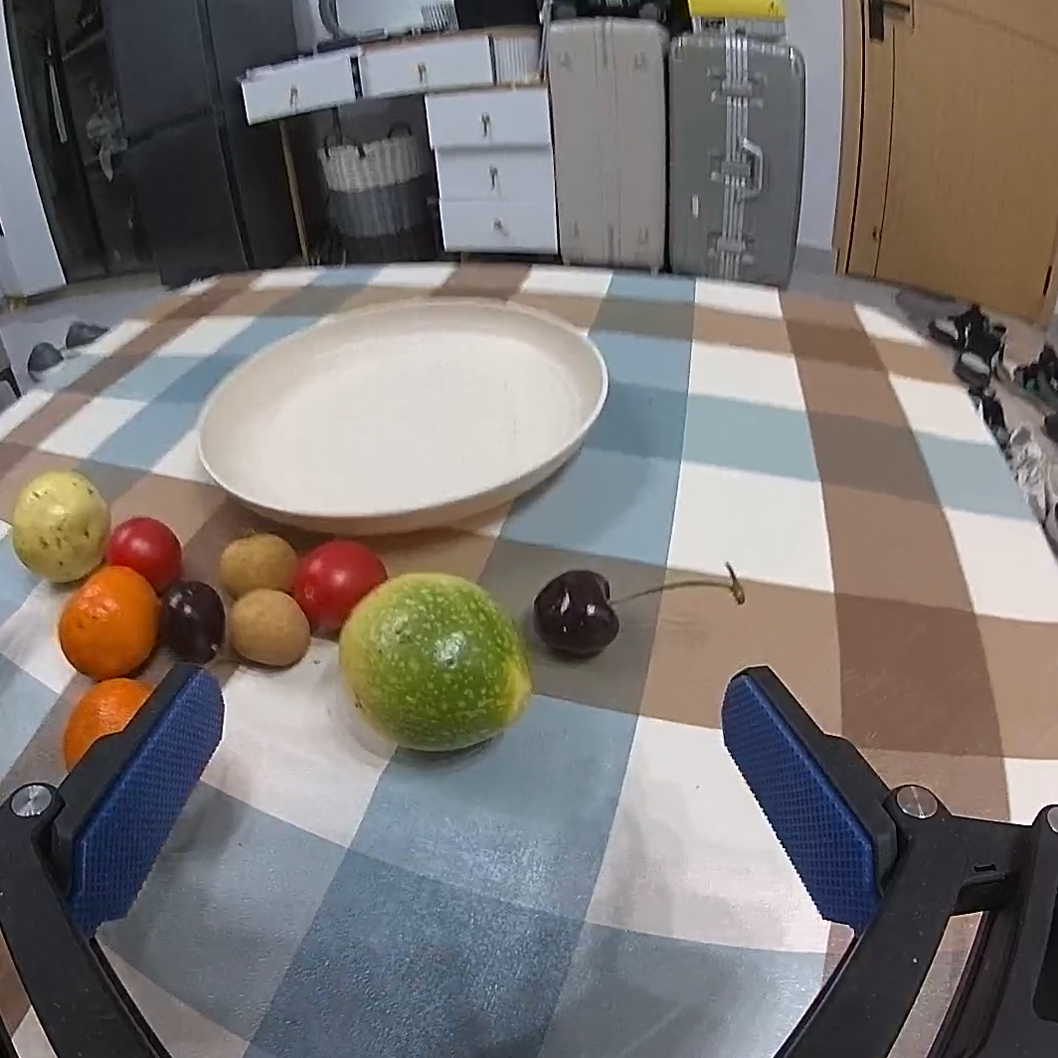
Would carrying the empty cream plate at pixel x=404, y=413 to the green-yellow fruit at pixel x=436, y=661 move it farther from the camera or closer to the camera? Closer
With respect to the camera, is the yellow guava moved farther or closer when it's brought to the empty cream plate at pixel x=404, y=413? Farther
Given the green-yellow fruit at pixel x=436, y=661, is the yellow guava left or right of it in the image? Left
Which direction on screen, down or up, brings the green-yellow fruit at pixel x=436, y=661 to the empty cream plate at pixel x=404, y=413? Up
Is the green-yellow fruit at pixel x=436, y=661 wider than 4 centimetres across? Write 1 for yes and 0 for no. 1
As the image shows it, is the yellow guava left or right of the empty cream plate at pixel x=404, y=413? Left
